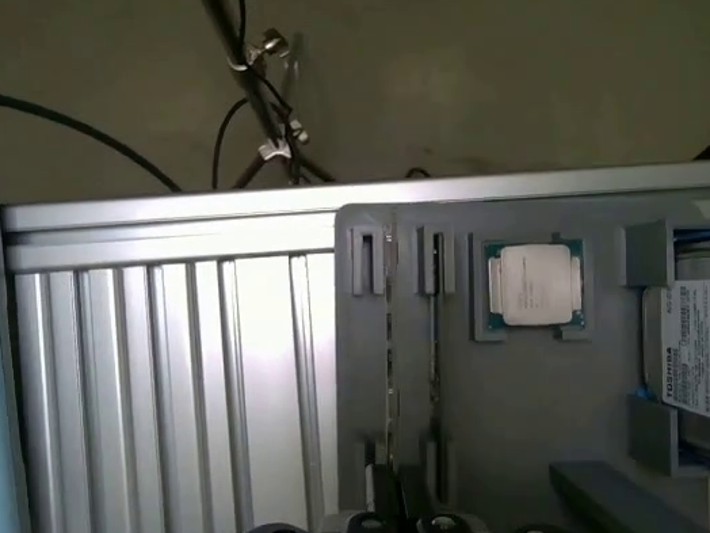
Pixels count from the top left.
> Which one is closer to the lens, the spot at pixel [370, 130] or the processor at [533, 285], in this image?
processor at [533, 285]
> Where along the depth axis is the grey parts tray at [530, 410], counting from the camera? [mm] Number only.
289
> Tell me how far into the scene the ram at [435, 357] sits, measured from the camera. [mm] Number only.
284
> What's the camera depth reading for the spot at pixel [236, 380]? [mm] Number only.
296
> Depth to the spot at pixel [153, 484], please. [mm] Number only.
289
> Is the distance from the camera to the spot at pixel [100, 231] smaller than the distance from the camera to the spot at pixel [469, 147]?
Yes
